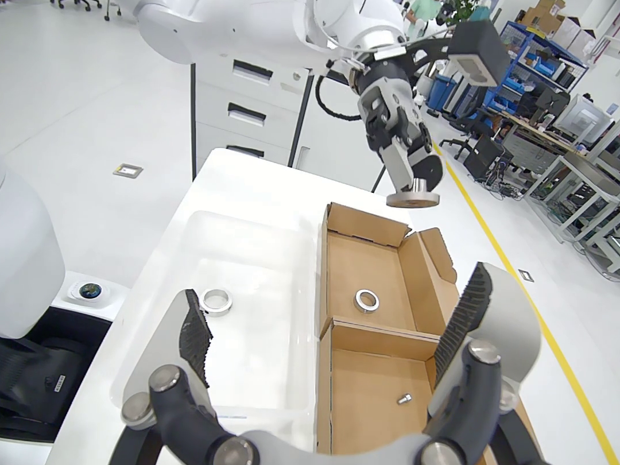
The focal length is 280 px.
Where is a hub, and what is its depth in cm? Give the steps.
Position in the image: (413, 198)
Edge pixels: (393, 194), (436, 194)
Apparent size = 436 - 393 = 43 px
Actual size: about 4.4 cm
Depth = focal length * actual size / apparent size = 280 * 4.4 / 43 = 28.7 cm
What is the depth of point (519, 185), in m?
3.930
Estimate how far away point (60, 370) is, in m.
0.593
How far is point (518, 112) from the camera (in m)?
3.749
